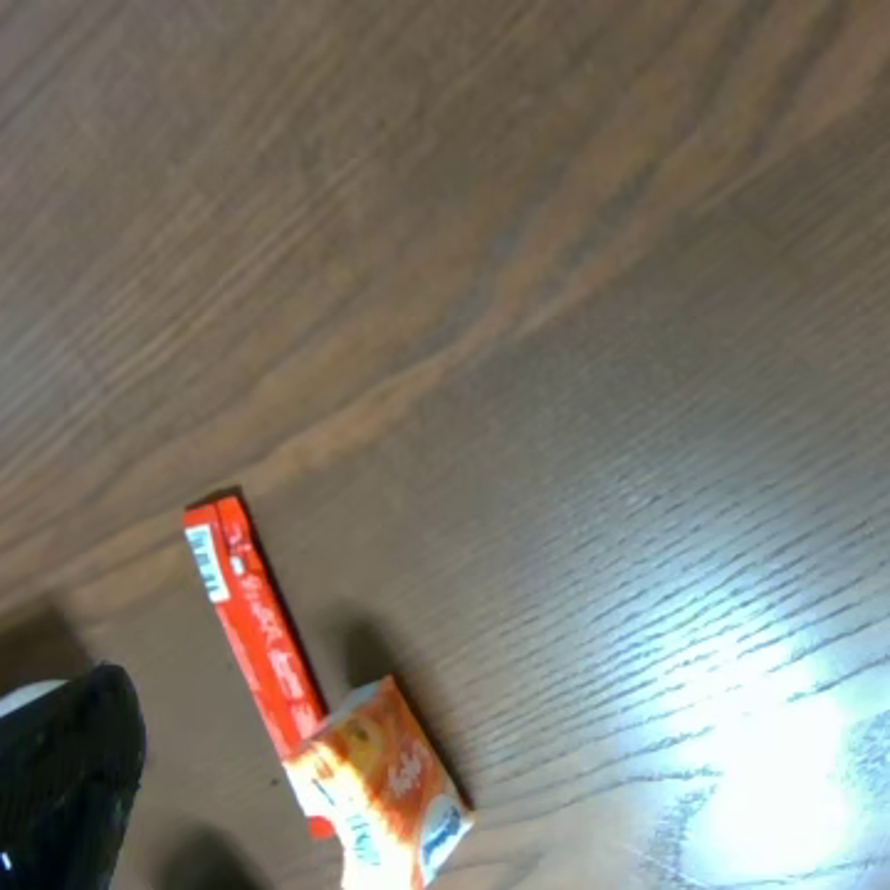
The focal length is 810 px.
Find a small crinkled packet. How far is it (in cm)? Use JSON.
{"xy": [372, 779], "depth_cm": 29.6}
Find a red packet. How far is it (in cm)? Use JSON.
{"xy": [238, 582], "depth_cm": 33.7}
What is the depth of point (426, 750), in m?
0.33
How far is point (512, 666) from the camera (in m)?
0.32
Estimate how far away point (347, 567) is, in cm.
33.1
